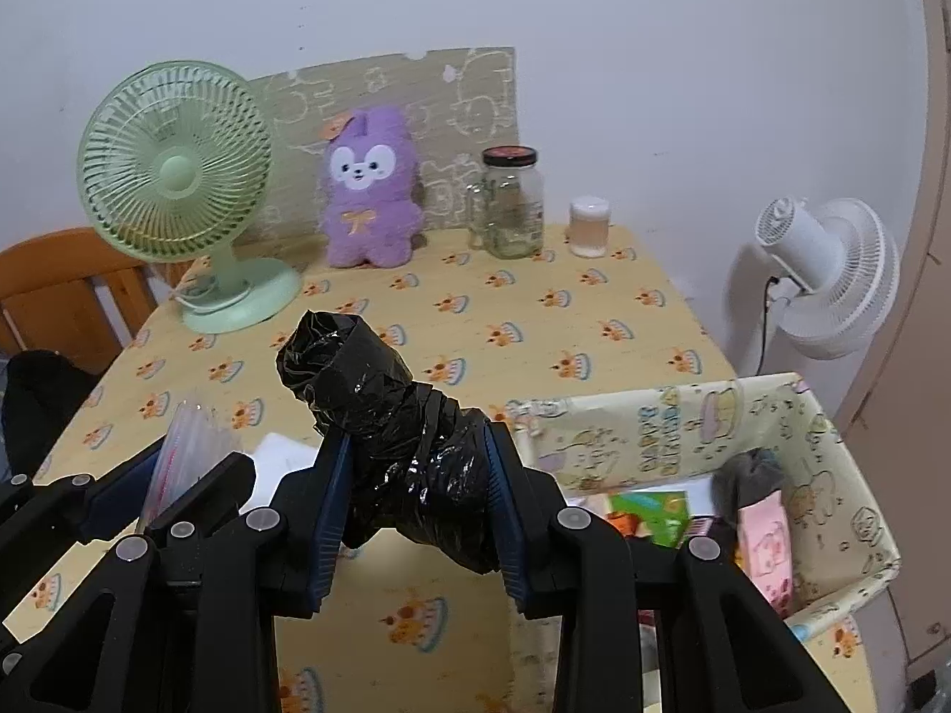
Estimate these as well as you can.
Prompt: If the purple plush at (369, 189)'s image x-coordinate (increasing rightward) were mistakenly reported using the green fan at (177, 189)'s, would the value be too large or too small?
Response: too small

Prompt: With only the camera's flash lighting them and equally reflective surfaces, which should I tell someone will look dimmer, the green fan at (177, 189) or the purple plush at (369, 189)?
Response: the purple plush

Prompt: After rotating the photo 90 degrees clockwise, is the green fan at (177, 189) higher or lower than the purple plush at (369, 189)?
Response: higher

